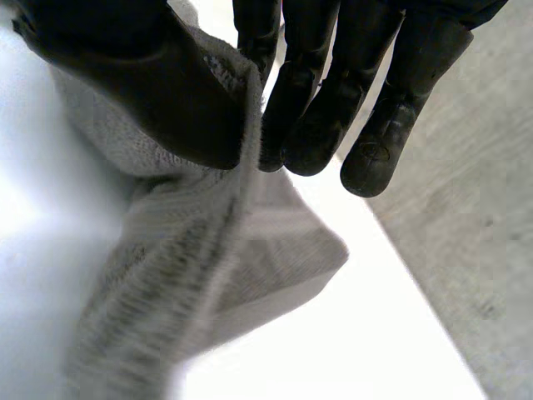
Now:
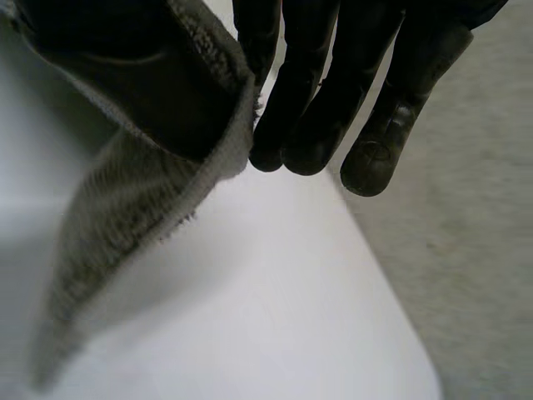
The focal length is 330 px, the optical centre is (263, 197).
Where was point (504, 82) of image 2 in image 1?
out of view
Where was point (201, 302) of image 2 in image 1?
out of view
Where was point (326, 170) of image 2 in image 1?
[437, 316]
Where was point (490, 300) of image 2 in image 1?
out of view
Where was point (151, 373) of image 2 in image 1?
out of view
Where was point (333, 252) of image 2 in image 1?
out of view
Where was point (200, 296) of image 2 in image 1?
out of view
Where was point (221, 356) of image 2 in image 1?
out of view
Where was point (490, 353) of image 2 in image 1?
out of view
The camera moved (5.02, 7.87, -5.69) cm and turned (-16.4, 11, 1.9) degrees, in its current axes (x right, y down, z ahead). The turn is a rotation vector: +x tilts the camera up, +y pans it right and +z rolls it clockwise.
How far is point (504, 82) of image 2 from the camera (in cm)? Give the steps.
Match in image 1: out of view, so can't triangulate
Depth ≈ 52.8 cm
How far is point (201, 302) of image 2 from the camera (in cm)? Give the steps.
Match in image 1: out of view, so can't triangulate
Depth ≈ 26.3 cm
